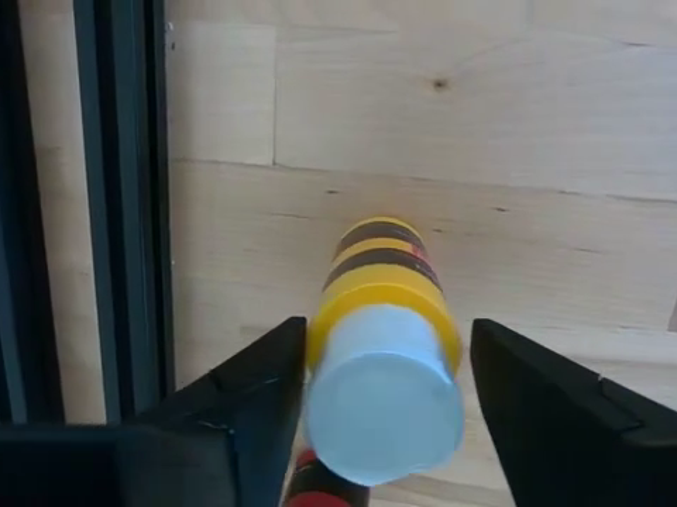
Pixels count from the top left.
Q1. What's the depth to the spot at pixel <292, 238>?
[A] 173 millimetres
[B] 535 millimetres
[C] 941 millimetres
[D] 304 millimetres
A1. A

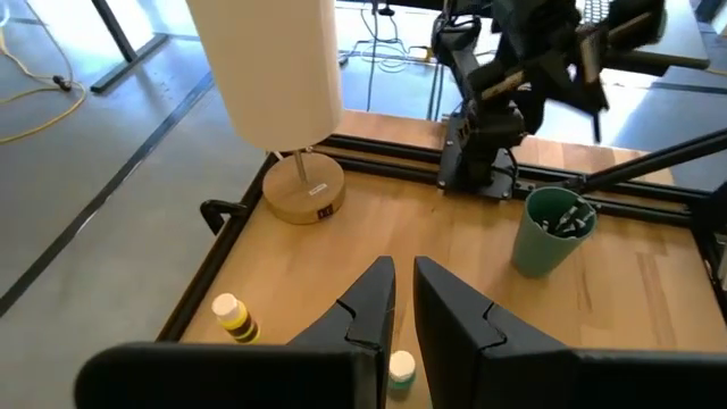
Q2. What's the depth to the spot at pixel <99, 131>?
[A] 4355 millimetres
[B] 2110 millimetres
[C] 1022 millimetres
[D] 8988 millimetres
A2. B

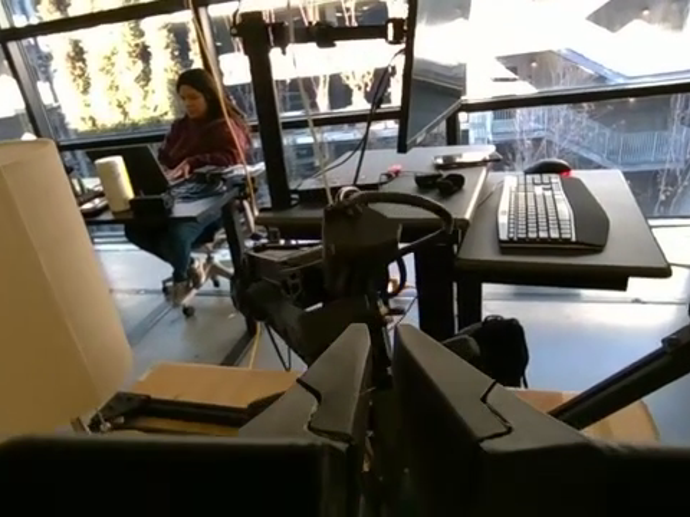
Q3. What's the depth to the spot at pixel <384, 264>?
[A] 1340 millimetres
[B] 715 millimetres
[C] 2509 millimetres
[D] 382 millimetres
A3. D

